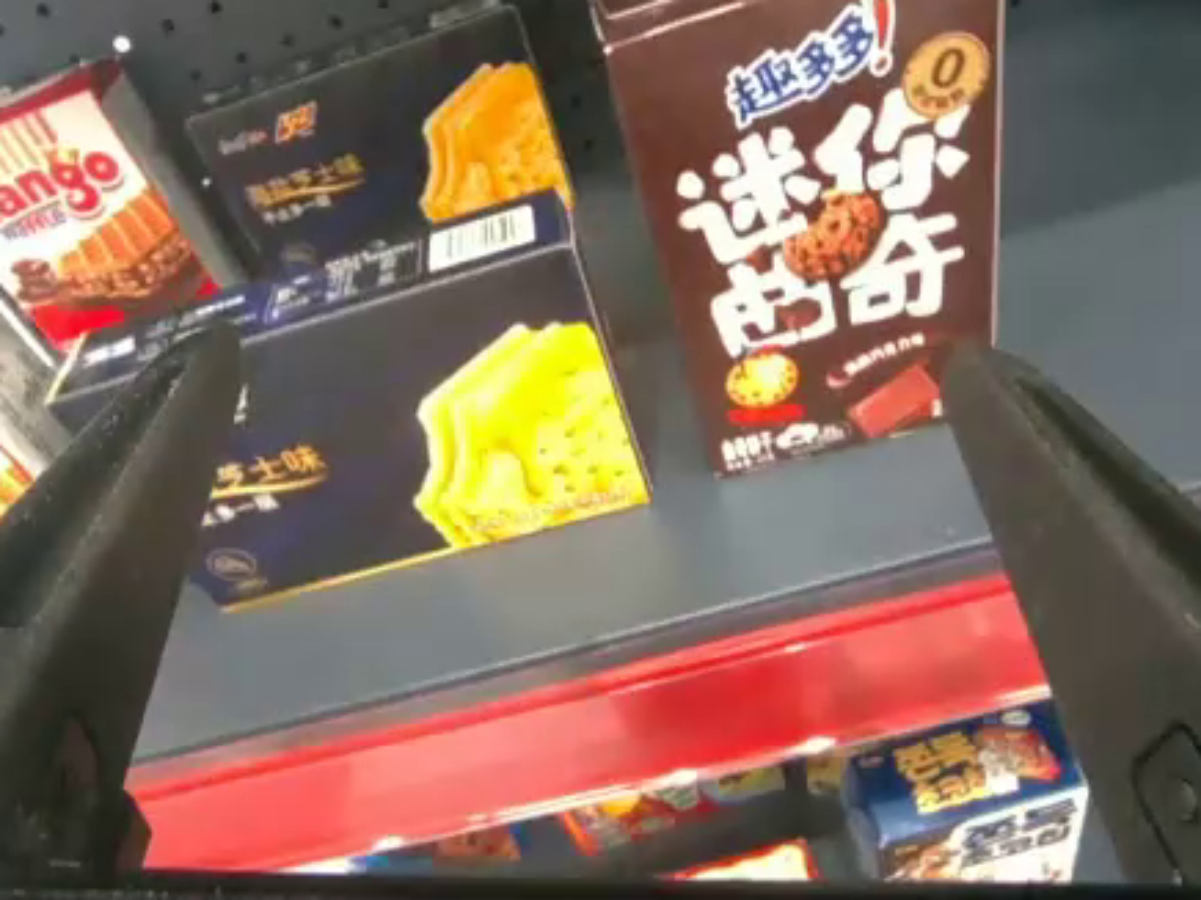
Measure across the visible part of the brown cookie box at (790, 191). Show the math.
Real size ≈ 9.3 cm
Endpoints: (640, 191), (995, 191)
Size in pixels = 995 - 640 = 355 px
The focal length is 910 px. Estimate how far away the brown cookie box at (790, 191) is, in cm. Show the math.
Depth = focal length · real size / size in pixels = 910 · 9.3 / 355 = 23.8 cm
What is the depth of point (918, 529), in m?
0.261
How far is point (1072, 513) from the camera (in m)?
0.091
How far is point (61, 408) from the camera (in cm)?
26.2
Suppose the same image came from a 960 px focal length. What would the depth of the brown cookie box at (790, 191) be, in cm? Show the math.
Depth = focal length · real size / size in pixels = 960 · 9.3 / 355 = 25.1 cm
